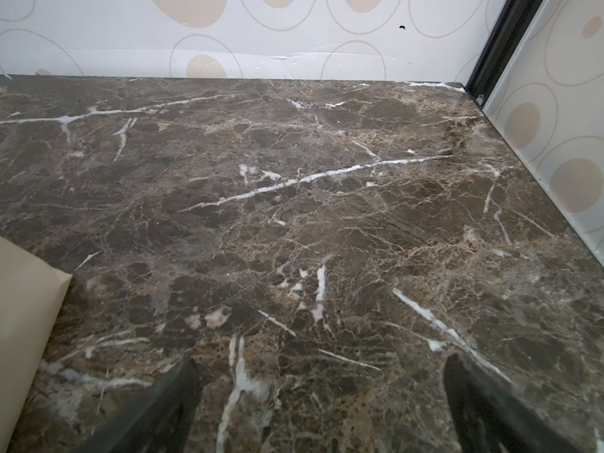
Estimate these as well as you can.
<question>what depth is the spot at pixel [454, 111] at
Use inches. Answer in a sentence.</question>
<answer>From where the picture was taken, the spot at pixel [454, 111] is about 12.4 in away.</answer>
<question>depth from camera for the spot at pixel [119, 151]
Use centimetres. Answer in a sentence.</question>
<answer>From the lens, the spot at pixel [119, 151] is about 27.2 cm away.</answer>
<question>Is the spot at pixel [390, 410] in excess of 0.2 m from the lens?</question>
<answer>no</answer>
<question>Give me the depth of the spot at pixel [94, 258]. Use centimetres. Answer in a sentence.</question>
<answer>The spot at pixel [94, 258] is at a depth of 20.1 cm.</answer>
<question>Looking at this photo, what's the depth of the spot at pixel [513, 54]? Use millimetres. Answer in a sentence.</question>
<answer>The camera sees the spot at pixel [513, 54] at a depth of 338 mm.</answer>
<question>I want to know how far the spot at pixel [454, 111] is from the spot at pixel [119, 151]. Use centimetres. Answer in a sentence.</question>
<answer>The distance separating the spot at pixel [454, 111] and the spot at pixel [119, 151] is roughly 39.2 cm.</answer>
